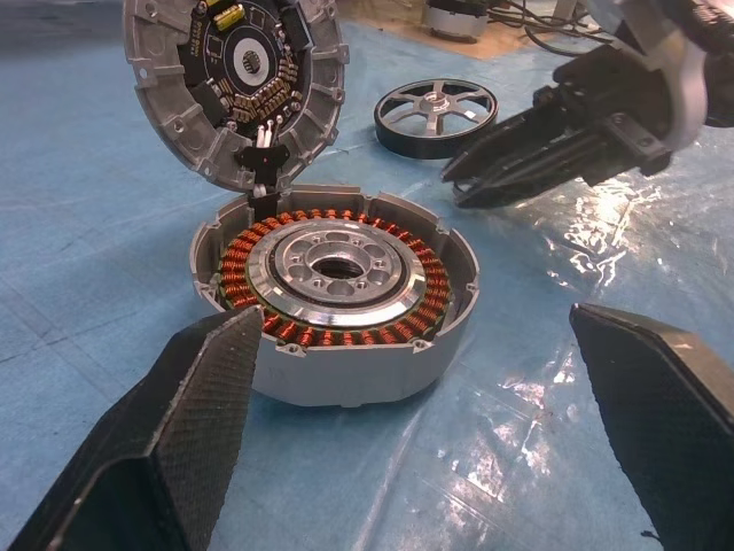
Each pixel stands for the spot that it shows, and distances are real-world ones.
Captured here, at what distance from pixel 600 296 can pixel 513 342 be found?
0.196 ft

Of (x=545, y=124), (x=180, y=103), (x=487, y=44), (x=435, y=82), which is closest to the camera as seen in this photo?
(x=180, y=103)

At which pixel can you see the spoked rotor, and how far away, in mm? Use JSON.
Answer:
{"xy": [435, 114], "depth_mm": 289}

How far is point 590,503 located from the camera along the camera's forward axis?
128 millimetres

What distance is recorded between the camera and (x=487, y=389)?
6.08 inches

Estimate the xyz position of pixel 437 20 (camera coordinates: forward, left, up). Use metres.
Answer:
(0.573, -0.091, 0.330)

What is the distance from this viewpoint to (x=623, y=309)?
199 millimetres

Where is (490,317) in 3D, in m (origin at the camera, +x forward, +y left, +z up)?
(0.183, -0.050, -0.016)

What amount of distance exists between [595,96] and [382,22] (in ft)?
1.629

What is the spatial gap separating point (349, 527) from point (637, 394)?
76 mm

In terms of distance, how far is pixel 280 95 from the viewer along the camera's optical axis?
0.172 meters

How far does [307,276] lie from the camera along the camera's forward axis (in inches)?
5.76

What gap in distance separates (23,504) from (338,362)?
0.083m

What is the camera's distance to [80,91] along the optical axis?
29.8 centimetres

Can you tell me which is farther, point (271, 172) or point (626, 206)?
point (626, 206)

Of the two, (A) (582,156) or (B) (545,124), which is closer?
(A) (582,156)

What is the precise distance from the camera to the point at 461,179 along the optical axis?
25.0 cm

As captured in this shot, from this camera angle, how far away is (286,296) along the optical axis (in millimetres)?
138
